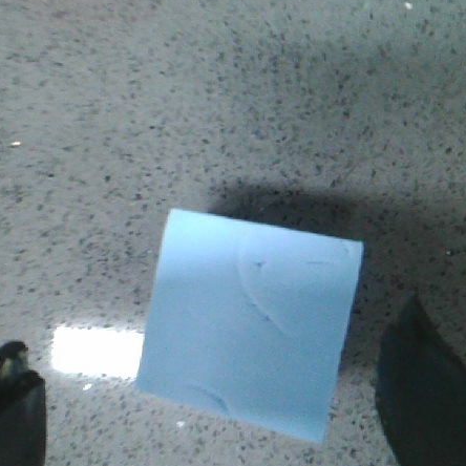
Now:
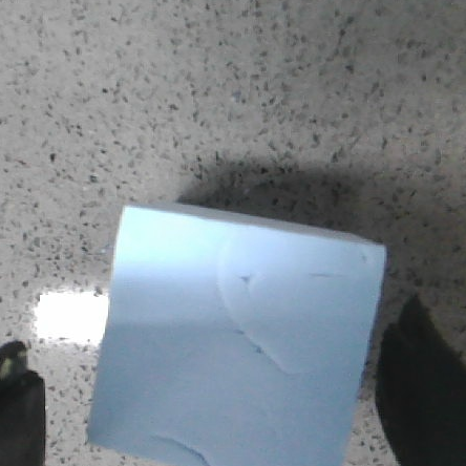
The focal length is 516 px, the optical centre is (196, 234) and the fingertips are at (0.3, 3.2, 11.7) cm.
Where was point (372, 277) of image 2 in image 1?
[352, 265]
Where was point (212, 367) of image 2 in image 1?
[231, 331]
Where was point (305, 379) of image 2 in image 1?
[301, 341]
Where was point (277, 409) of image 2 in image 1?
[279, 364]
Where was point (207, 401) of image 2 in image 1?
[227, 358]
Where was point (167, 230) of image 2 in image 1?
[202, 226]
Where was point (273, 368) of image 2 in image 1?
[277, 333]
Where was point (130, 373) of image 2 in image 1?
[170, 335]
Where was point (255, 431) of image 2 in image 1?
[262, 382]
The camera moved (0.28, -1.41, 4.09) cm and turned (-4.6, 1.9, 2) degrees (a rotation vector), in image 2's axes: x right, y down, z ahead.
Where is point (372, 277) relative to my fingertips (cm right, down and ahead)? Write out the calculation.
Same point in image 1: (352, 265)
Lens distortion: small
Without the rotation = (352, 265) rotated by (4.6, -1.9, -2) degrees = (334, 218)
Parallax in y = 218 - 277 = -59 px
Pixels from centre = 218 - 234 = -16 px
Depth = (focal length × move down - pixels from centre × move ahead) / parallax = (516 × (-1.41) - (-16) × 4.09) / (-59) = (-727.56 - (-65.44)) / (-59) = -662.12 / (-59) = 11.2 cm
Right of the camera = (x - centre x) × depth / focal length = (372 - 196) × 11.2 / 516 = 3.8 cm
Down from the camera = (y - centre y) × depth / focal length = (277 - 234) × 11.2 / 516 = 0.9 cm
Offset = (right, down, depth) - fingertips = (3.8, 0.9, 11.2) - (0.3, 3.2, 11.7) = (3.5, -2.3, -0.5) cm
Between the fingers? no
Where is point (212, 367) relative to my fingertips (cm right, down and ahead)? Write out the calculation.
Same point in image 1: (231, 331)
Lens distortion: small
Without the rotation = (231, 331) rotated by (4.6, -1.9, -2) degrees = (216, 288)
Parallax in y = 288 - 367 = -79 px
Pixels from centre = 288 - 234 = 54 px
Depth = (focal length × move down - pixels from centre × move ahead) / parallax = (516 × (-1.41) - 54 × 4.09) / (-79) = (-727.56 - 220.86) / (-79) = -948.42 / (-79) = 12.0 cm
Right of the camera = (x - centre x) × depth / focal length = (212 - 196) × 12.0 / 516 = 0.4 cm
Down from the camera = (y - centre y) × depth / focal length = (367 - 234) × 12.0 / 516 = 3.1 cm
Offset = (right, down, depth) - fingertips = (0.4, 3.1, 12.0) - (0.3, 3.2, 11.7) = (0.1, -0.1, 0.3) cm
Between the fingers? yes
